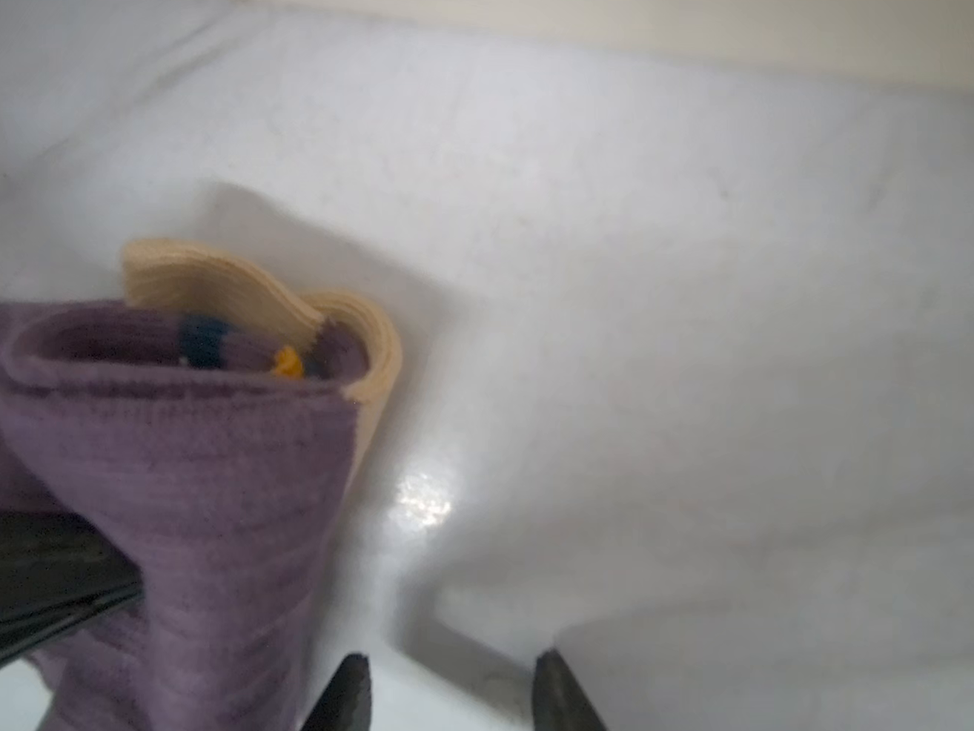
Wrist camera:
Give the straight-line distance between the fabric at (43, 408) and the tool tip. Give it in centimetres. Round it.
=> 8 centimetres
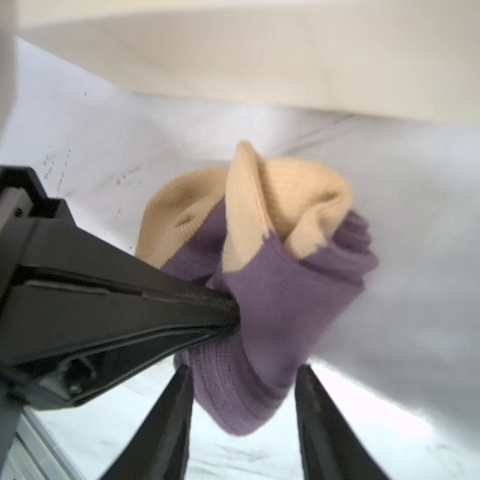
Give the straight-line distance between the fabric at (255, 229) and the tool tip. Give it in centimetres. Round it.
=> 5 centimetres
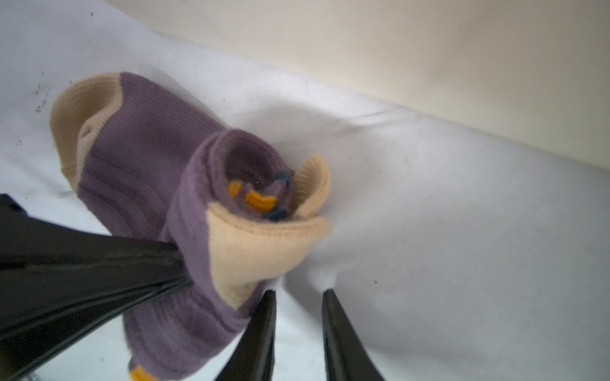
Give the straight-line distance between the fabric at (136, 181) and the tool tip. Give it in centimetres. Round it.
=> 10 centimetres
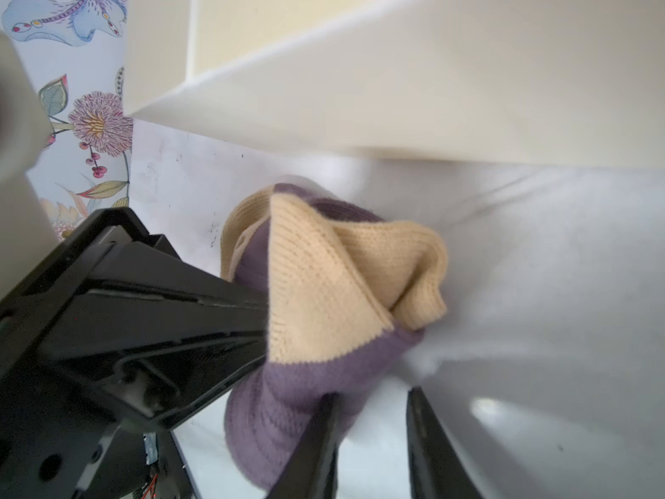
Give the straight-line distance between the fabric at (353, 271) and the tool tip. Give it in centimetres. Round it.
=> 5 centimetres
